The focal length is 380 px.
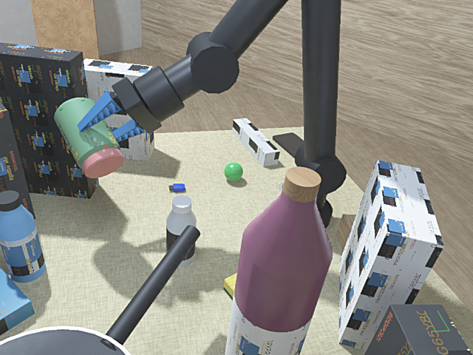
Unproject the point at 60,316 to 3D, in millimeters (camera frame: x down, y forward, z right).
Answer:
(196, 536, -247)

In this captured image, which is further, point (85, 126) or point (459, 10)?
point (459, 10)

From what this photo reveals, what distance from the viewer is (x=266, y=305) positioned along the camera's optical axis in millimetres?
357

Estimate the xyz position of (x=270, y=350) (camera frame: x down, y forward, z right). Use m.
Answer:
(0.177, 0.392, 0.035)

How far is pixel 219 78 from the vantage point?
1.846 ft

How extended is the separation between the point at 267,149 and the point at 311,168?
256 mm

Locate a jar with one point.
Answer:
[89, 142]

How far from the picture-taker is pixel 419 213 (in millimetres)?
460

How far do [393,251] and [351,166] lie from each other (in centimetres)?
230.7

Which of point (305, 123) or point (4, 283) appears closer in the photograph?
point (4, 283)

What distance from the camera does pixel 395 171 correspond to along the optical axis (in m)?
0.54

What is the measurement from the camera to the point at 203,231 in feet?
2.33

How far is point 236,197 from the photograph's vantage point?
80.7 centimetres

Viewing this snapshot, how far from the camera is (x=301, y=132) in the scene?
1.09 metres

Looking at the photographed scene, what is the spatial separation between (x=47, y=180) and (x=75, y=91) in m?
0.20

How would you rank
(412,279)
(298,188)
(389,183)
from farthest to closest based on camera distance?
(389,183)
(412,279)
(298,188)

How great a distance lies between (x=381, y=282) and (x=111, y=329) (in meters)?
0.32

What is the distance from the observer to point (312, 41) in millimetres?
547
